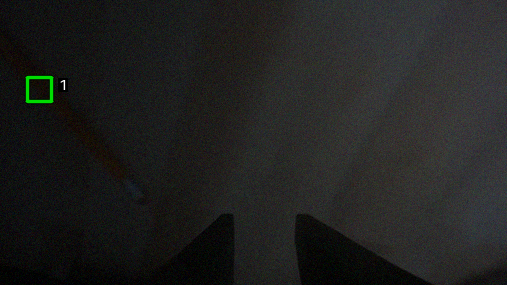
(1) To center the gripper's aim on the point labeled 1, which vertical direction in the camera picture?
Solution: up
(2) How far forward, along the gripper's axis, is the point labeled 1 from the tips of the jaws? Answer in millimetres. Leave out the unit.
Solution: 88
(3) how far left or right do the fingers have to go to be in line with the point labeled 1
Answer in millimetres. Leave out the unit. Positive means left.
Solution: +117
